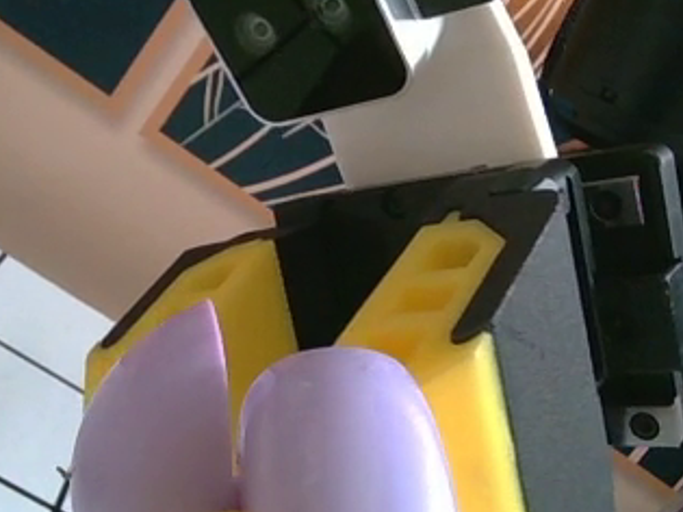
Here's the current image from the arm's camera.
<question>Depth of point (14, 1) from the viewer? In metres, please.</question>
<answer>~0.597m</answer>
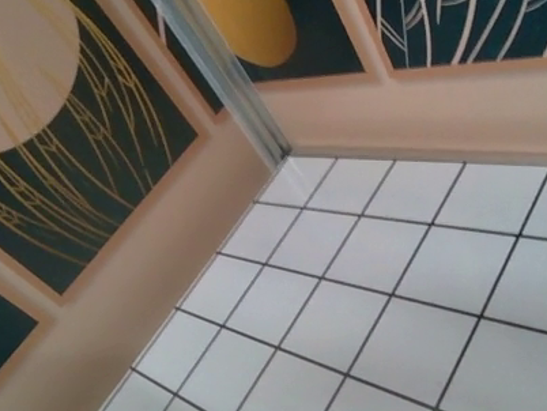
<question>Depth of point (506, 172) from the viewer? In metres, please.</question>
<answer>~0.607m</answer>
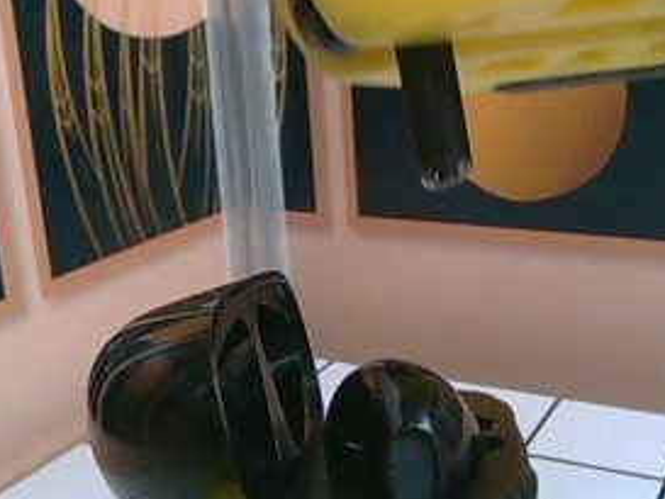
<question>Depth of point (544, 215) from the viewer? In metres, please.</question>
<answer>~0.777m</answer>
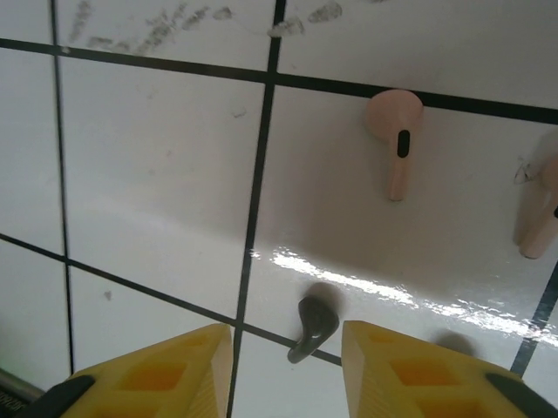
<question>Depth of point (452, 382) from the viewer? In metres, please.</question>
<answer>~0.062m</answer>
